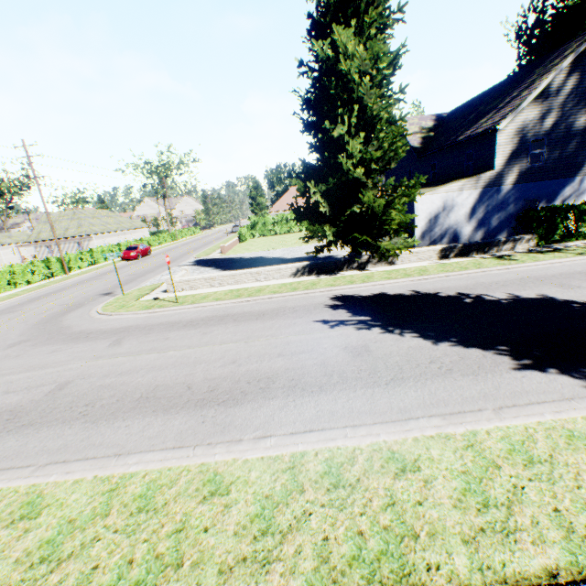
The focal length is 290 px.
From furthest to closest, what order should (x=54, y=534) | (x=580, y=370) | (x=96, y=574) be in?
(x=580, y=370) > (x=54, y=534) > (x=96, y=574)

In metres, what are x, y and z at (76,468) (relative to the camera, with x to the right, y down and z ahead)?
(-3.69, 2.99, 4.99)

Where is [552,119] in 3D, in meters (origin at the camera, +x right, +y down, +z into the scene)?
(15.57, -10.41, 17.58)

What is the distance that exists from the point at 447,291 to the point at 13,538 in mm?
12552

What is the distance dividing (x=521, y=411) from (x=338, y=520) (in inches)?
147

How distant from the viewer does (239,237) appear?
39469 mm

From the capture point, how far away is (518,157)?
18109mm

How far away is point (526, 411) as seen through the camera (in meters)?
5.01

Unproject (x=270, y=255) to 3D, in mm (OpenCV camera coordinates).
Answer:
(-1944, -3214, 25391)

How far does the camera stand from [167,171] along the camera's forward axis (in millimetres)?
72000

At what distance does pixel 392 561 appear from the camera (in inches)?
121

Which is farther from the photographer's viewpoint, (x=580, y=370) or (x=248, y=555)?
(x=580, y=370)

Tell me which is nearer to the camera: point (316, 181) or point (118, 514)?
point (118, 514)

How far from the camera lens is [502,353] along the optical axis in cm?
675

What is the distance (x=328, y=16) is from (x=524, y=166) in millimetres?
14497

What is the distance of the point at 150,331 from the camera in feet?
35.7

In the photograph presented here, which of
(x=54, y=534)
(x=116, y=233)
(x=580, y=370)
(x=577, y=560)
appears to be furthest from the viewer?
(x=116, y=233)

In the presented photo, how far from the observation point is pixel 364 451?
446cm

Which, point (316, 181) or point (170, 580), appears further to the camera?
point (316, 181)

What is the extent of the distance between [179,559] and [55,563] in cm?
153

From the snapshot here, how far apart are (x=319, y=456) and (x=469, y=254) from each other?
15.5 m

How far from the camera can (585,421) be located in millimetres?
4520

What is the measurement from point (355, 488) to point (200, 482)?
223cm
